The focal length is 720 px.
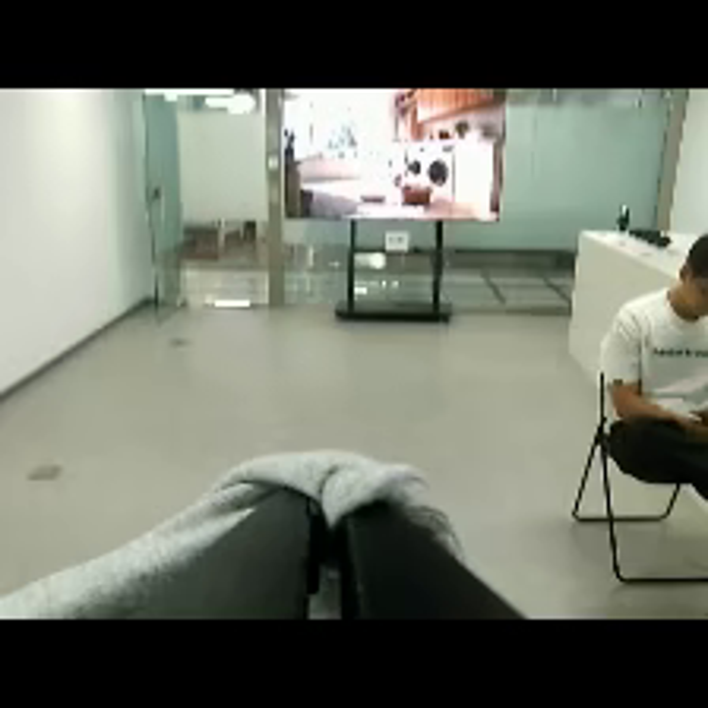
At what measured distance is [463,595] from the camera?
0.413ft

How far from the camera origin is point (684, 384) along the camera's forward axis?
7.204ft
